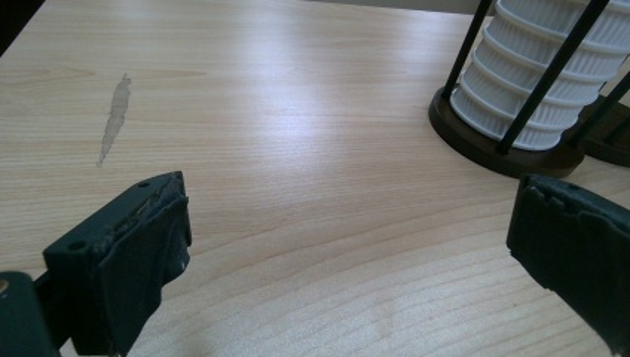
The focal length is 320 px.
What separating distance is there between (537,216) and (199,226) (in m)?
0.12

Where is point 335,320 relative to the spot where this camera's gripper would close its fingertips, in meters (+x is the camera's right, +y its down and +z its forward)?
(-0.002, 0.047, 0.010)

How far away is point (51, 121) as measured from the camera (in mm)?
178

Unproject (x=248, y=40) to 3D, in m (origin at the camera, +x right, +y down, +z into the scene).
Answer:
(-0.061, -0.127, 0.296)

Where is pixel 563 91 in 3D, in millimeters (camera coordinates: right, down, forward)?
(142, -50, 183)

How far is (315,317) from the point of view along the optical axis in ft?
0.41

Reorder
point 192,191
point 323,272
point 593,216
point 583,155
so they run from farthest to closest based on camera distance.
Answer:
point 583,155, point 192,191, point 323,272, point 593,216

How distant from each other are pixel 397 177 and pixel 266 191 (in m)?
0.08

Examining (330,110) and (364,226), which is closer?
(364,226)

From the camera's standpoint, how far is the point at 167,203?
0.08 meters

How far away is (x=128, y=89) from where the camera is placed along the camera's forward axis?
21.1cm

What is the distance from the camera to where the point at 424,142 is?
0.22 meters

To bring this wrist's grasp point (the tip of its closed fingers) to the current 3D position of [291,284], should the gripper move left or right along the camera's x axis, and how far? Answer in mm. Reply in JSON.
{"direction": "left", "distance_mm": 19}

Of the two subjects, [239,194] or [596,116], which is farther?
[596,116]

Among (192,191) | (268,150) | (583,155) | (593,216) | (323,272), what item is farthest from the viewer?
(583,155)

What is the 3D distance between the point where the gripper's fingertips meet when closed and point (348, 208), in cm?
5.4

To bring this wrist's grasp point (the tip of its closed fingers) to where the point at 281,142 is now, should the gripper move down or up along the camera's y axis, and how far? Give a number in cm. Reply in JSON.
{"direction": "up", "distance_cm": 3.0}

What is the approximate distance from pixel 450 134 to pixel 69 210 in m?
0.22

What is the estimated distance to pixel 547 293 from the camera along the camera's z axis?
0.15 m

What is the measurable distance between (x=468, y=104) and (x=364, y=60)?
12.1 cm

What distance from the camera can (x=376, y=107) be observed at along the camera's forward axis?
244 millimetres

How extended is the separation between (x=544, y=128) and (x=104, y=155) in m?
0.25

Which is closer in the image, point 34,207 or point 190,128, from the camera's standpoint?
point 34,207

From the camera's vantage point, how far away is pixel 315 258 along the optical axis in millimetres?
142

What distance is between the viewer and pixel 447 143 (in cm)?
22.3

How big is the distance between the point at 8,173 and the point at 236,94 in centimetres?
13.1

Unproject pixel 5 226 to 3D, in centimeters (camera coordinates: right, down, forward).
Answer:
(-12.6, 1.9, 13.0)
